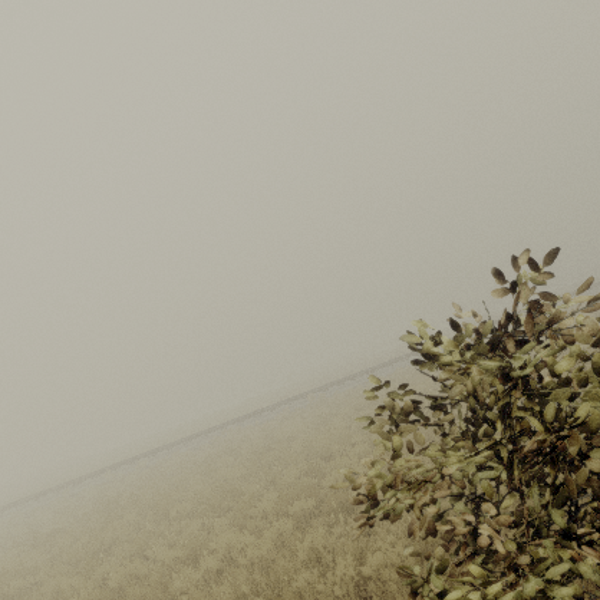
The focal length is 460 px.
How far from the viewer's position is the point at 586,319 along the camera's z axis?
266cm

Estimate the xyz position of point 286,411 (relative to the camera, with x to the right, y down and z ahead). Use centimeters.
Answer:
(-88, 630, 2491)

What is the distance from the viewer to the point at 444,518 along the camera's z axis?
3.69 metres

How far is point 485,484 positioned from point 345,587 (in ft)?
11.4

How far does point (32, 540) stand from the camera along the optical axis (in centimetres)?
1411

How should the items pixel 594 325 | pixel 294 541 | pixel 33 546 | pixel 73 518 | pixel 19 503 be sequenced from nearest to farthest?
pixel 594 325 → pixel 294 541 → pixel 33 546 → pixel 73 518 → pixel 19 503

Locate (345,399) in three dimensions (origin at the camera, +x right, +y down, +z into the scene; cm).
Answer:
(205, 495, 2205)

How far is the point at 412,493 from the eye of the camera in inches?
112

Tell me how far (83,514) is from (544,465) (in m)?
16.0

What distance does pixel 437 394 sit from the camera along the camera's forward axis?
52.6 feet

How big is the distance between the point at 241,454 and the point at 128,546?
261 inches

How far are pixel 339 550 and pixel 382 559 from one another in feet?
2.54

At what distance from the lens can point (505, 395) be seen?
2.79m

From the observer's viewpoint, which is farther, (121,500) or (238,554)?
(121,500)

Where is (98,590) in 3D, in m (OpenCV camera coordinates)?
(-3.57, 5.16, 7.33)

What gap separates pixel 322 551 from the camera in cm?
615

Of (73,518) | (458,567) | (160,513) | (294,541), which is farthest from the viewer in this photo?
(73,518)

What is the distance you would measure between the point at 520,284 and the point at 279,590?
5.07 meters

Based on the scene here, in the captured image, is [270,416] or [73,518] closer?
[73,518]

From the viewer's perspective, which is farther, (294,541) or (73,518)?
(73,518)

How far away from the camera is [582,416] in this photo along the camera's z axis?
7.95 ft
